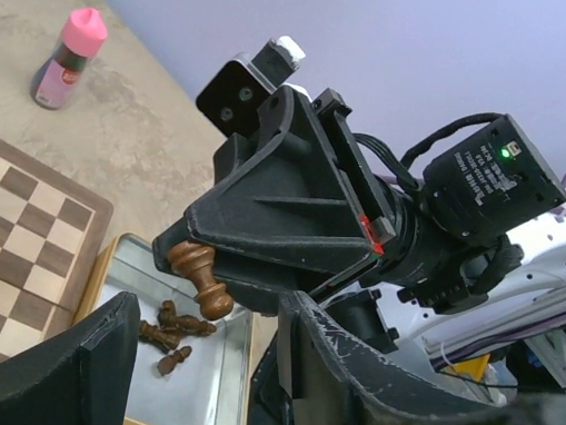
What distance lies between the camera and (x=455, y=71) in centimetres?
69.9

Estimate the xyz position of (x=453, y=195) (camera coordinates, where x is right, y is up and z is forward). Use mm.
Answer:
(91, 9, 267)

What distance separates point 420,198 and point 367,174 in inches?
2.77

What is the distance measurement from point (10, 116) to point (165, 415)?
366mm

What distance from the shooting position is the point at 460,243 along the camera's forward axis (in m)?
0.310

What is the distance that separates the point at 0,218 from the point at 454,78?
1.998ft

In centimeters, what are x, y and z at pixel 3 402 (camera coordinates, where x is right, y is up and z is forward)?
(-3.8, -2.6, 6.1)

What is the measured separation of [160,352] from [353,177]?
0.349 meters

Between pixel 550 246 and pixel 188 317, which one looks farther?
pixel 188 317

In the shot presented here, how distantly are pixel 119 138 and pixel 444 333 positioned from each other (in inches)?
25.23

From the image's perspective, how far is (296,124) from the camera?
0.237 m

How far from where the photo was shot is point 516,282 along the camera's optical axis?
1.635 feet

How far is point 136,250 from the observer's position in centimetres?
49.7

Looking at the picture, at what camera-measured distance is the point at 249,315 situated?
54.2cm

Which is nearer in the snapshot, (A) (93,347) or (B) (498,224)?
(A) (93,347)

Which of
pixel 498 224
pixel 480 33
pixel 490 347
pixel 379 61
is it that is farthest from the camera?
pixel 490 347

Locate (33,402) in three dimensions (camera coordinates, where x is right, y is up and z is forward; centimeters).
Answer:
(-3.7, -2.8, 6.6)

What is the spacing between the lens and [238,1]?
0.752m

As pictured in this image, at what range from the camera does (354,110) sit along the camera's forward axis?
769 mm

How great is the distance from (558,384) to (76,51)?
4.112 feet

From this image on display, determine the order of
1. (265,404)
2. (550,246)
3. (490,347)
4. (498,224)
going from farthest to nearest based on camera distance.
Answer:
1. (490,347)
2. (265,404)
3. (550,246)
4. (498,224)

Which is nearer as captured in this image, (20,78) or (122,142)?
(20,78)

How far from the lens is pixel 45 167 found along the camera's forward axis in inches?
18.80
